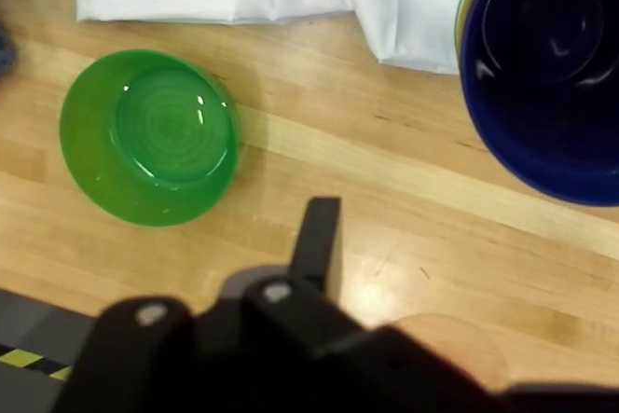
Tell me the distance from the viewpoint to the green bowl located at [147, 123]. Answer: around 491 mm
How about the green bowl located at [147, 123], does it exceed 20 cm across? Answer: no
